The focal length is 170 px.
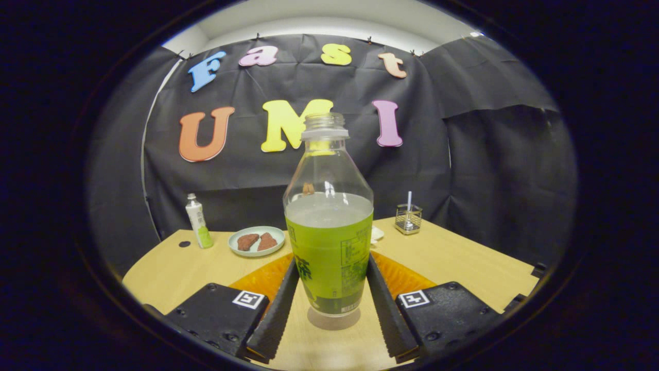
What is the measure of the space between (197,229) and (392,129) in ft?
3.134

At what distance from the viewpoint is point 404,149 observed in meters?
0.790

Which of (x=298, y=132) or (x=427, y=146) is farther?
(x=427, y=146)

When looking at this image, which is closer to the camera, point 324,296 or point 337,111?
point 324,296

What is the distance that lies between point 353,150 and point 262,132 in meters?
0.412

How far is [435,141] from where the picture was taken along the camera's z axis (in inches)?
32.08

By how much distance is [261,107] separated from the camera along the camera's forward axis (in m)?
0.609

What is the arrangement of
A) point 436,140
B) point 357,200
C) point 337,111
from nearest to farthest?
point 357,200 → point 337,111 → point 436,140

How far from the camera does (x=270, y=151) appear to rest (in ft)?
2.109

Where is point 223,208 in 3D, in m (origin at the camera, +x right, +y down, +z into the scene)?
(-0.472, 0.097, 0.589)

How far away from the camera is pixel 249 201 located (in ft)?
2.035

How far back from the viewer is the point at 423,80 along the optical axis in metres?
0.767

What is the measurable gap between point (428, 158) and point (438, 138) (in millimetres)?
184

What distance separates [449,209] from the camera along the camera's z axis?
0.866m

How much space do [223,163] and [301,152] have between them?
1.138 ft

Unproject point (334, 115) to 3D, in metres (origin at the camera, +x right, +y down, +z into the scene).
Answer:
(0.000, -0.053, 0.096)

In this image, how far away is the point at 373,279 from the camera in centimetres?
10.1

